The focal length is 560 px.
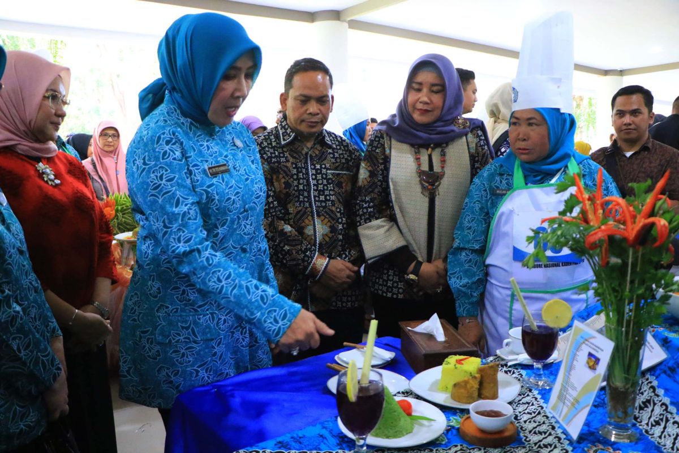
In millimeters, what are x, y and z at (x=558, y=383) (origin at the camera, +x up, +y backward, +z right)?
(-293, -1042, 410)

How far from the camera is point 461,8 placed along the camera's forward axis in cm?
734

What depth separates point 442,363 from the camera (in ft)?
4.25

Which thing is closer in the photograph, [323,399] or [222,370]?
[323,399]

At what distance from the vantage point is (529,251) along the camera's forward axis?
1704 mm

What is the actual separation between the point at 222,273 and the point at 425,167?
106 cm

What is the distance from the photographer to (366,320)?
148 inches

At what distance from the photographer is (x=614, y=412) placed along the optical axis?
39.0 inches

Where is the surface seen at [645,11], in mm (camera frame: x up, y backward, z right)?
(3000, -7773, 4269)

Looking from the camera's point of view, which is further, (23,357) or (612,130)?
(612,130)

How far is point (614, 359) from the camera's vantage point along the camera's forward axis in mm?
970

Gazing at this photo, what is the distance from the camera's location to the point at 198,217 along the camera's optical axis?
1.31 metres

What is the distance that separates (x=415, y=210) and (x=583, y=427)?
1137mm

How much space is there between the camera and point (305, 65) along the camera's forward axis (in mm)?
2162

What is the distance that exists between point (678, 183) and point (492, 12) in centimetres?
529

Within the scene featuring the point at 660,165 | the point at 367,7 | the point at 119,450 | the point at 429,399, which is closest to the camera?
the point at 429,399

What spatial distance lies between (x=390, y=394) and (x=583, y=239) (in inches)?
17.5

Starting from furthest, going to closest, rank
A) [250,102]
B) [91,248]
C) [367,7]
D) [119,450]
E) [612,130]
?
1. [612,130]
2. [250,102]
3. [367,7]
4. [119,450]
5. [91,248]

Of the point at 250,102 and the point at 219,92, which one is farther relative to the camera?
the point at 250,102

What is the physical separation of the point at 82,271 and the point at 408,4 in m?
6.19

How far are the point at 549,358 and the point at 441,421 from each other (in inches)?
14.2

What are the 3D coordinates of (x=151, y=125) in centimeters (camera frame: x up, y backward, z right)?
(24, -135, -46)

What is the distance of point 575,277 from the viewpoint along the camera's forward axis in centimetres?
171
